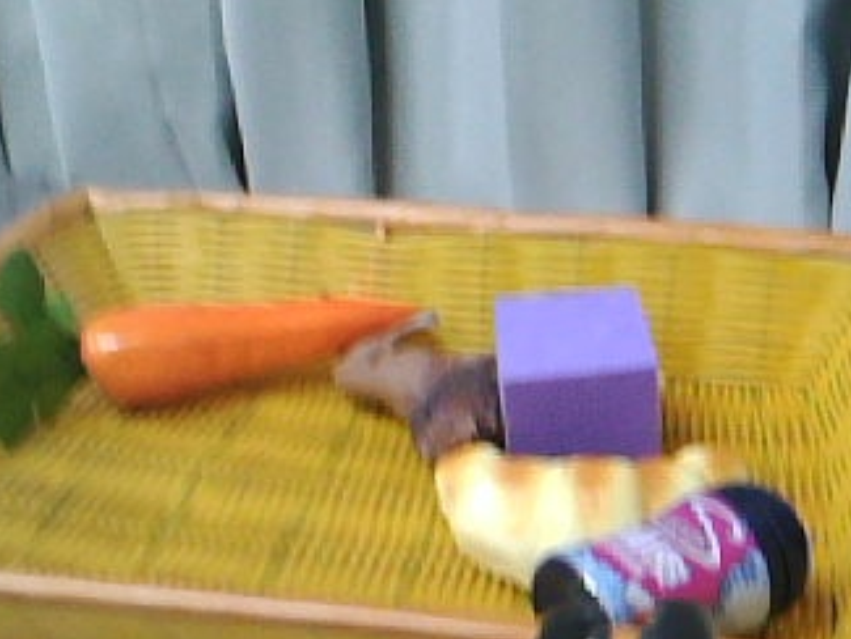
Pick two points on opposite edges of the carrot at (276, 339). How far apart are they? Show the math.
Actual size ~ 12.8 cm
Edges: (85, 363), (400, 324)
Size in pixels = sqrt((400 - 85)**2 + (363 - 324)**2) = 317 px
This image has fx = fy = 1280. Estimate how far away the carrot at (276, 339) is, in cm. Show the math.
Depth = focal length * actual size / size in pixels = 1280 * 12.8 / 317 = 51.7 cm
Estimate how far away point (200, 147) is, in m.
0.749
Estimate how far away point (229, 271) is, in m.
0.599
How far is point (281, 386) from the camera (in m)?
0.567
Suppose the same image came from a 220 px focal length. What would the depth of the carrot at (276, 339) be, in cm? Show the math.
Depth = focal length * actual size / size in pixels = 220 * 12.8 / 317 = 8.9 cm
